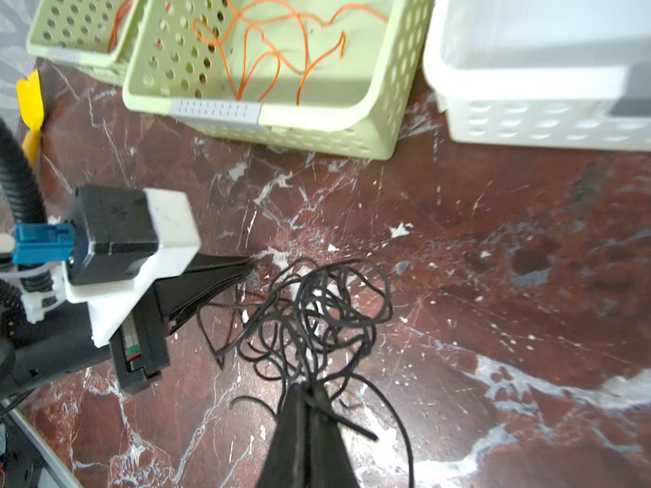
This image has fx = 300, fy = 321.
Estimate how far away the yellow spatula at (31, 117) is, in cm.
50.1
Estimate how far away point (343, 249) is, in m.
0.22
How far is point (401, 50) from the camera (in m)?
0.15
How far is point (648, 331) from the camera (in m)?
0.14
